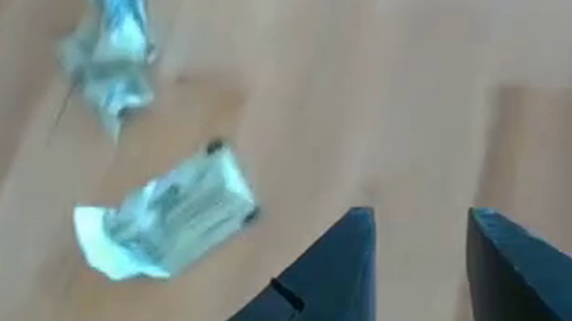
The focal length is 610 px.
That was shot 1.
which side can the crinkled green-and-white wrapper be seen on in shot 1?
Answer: left
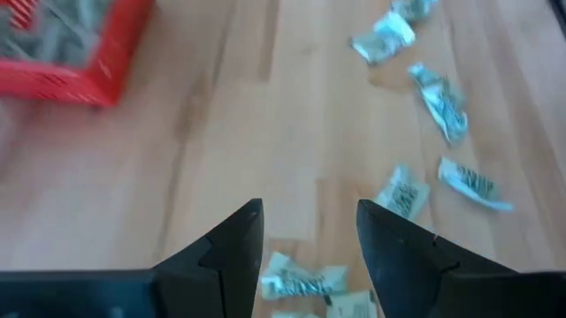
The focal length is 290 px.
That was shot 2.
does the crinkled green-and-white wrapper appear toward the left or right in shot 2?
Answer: right
